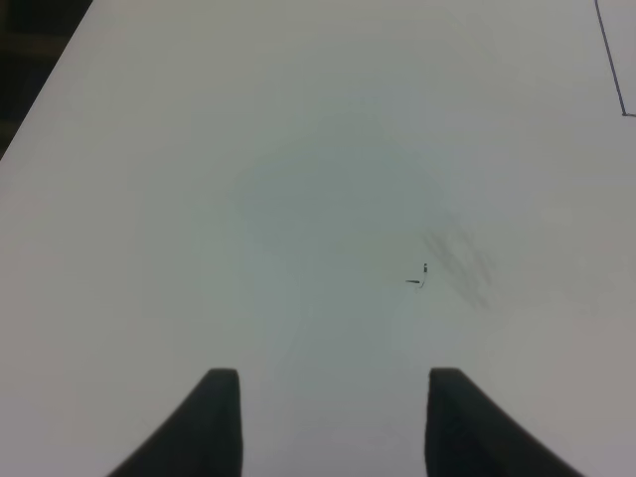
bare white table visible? Yes
